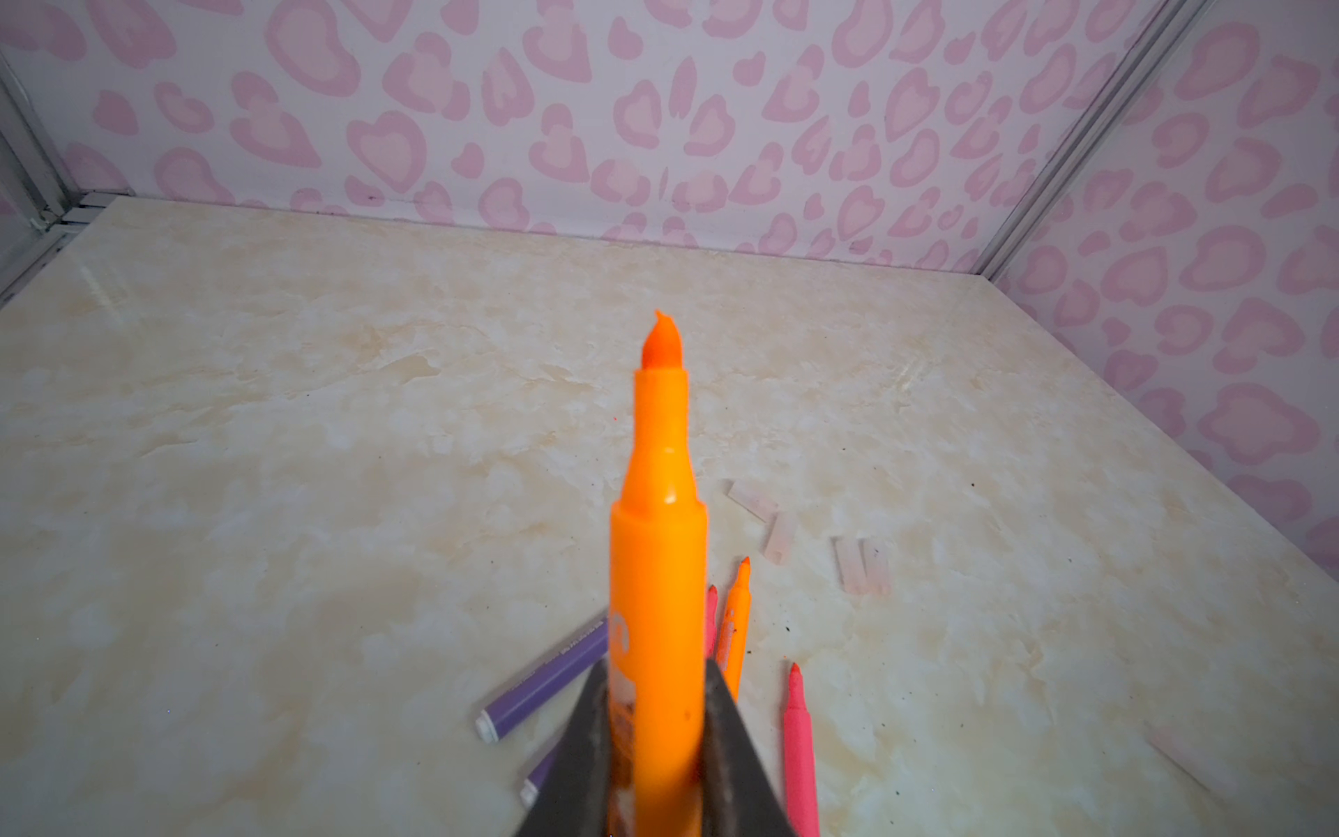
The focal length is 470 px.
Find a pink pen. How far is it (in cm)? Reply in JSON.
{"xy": [802, 786], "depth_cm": 23.4}
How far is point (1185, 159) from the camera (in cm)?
59.1
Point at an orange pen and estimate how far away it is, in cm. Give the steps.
Location: (639, 626)
Edge pixels: (610, 573), (706, 575)
Span in pixels = √((706 − 610)² + (575 − 573)²) = 96 px
Real span ≈ 1.3 cm
Distance from the camera = focal length × real span ÷ span in pixels = 470 × 1.3 ÷ 96 = 6.4 cm
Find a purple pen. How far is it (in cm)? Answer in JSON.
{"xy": [583, 649], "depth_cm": 25.2}
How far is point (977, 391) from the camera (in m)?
0.539
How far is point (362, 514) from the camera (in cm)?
28.8
